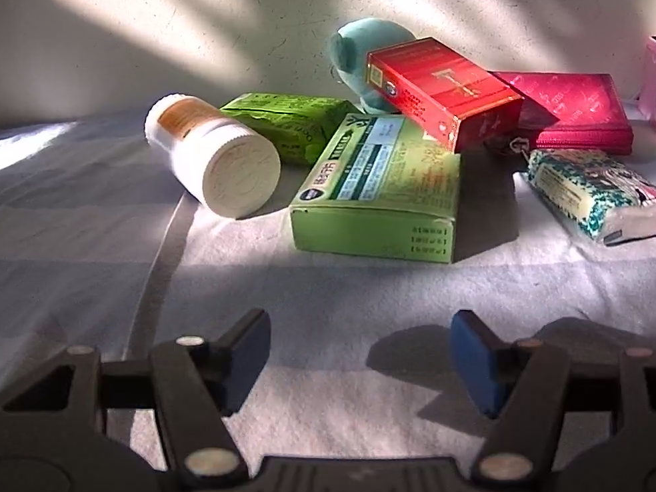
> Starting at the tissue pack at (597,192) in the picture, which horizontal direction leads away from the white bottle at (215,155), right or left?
Right
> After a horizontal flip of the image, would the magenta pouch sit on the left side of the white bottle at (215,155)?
Yes
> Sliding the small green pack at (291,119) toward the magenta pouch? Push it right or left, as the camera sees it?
Right
